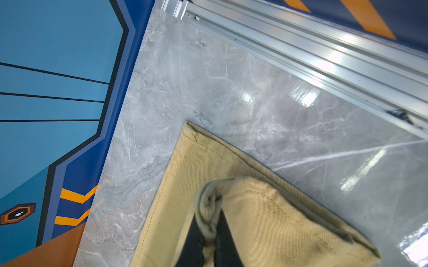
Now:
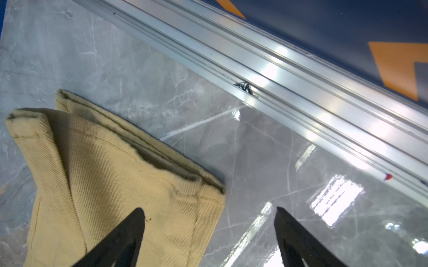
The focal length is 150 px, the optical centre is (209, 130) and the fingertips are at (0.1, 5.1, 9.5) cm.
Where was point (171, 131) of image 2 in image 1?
[309, 157]
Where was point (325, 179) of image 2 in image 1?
out of view
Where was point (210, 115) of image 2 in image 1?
[366, 146]
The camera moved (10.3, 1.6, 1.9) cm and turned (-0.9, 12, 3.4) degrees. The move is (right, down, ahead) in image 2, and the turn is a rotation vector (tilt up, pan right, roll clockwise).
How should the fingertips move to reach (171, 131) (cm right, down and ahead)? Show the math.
In image 1: (309, 157)
Lens distortion: small
Without the rotation = (309, 157) rotated by (0.9, -12, -3.4) degrees = (270, 147)
Parallax in x = 270 - 171 = 99 px
Pixels from centre = 270 - 209 = 61 px
Depth = (focal length * move right - pixels from centre * move ahead) / parallax = (150 * 10.3 - 61 * 1.9) / 99 = (1545 - 115.9) / 99 = 1429.1 / 99 = 14.4 cm
Right of the camera = (x - centre x) * depth / focal length = (171 - 209) * 14.4 / 150 = -3.6 cm
Down from the camera = (y - centre y) * depth / focal length = (131 - 130) * 14.4 / 150 = 0.1 cm
Offset = (right, down, depth) - fingertips = (-3.6, 0.1, 14.4) - (0.1, 5.1, 9.5) = (-3.7, -5.0, 4.9) cm
If I closed now, would that point be between the fingertips? no
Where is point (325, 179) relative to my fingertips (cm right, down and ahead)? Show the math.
In image 1: out of view, so can't triangulate
Estimated depth: about 11.4 cm
Right of the camera: about 8.8 cm
Down from the camera: about 3.5 cm
Offset = (right, down, depth) - fingertips = (8.8, 3.5, 11.4) - (0.1, 5.1, 9.5) = (8.7, -1.6, 1.9) cm
If I closed now, would that point be between the fingertips? no
